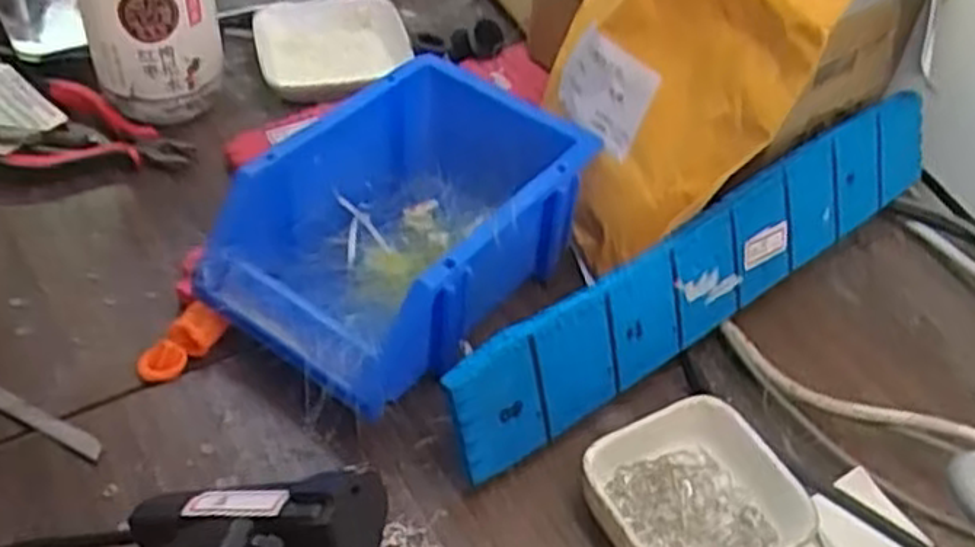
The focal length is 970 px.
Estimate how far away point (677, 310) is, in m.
0.502
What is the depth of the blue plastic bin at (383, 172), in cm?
50.7
